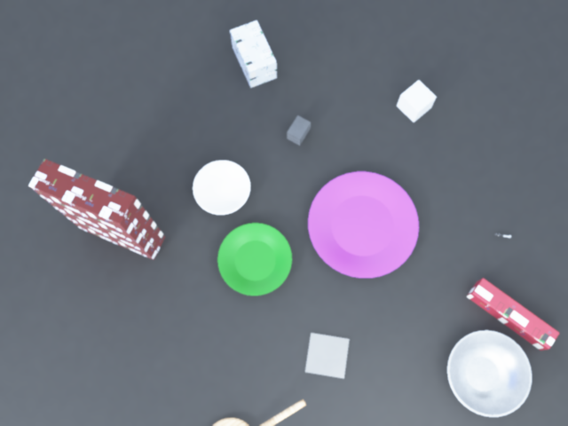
Q: How much more depth does the bowl at x=489, y=374 have than the box at x=98, y=208? Tell me briefly.
A: It's 0.20m farther away.
Q: dist the spot at pixel x=19, y=345 to the box at x=98, y=208? Tell me briefly.
A: Best guess: 0.44m.
Q: Q: distance between the plate at x=255, y=259 and the bowl at x=489, y=374? Tell me briefly.
A: Somewhere around 0.55m.
Q: What's the depth of the spot at pixel x=336, y=148 in this frame? Tell me briefly.
A: Around 1.46m.
Q: Need depth of the plate at x=255, y=259 from the camera. Tell me briefly.
A: Approximately 1.38m.
